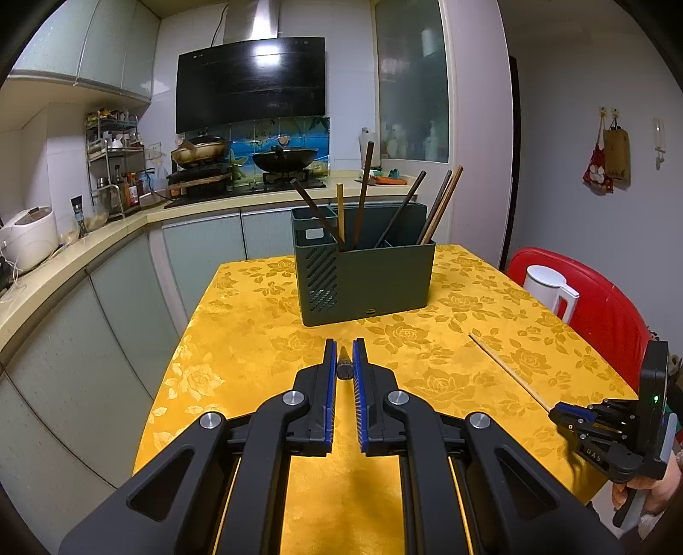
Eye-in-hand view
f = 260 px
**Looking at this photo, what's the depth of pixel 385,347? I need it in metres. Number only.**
0.342

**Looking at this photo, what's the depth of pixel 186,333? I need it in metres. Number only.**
0.366

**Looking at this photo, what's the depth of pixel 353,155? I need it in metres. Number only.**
1.472

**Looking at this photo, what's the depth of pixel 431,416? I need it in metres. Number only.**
0.065

